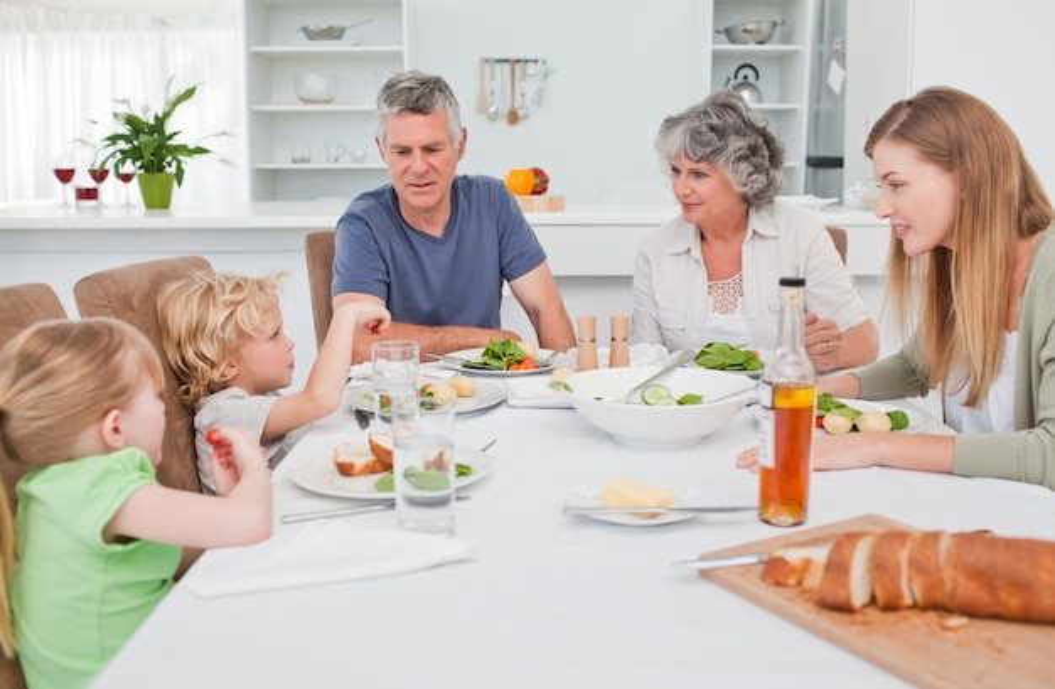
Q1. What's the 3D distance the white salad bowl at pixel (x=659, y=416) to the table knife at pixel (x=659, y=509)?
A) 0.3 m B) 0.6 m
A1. A

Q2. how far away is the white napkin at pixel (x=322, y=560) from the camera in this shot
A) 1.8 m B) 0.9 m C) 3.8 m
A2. A

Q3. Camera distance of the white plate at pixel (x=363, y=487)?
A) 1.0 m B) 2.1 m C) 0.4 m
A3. B

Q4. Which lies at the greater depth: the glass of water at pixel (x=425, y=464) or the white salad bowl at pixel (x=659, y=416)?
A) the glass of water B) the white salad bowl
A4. B

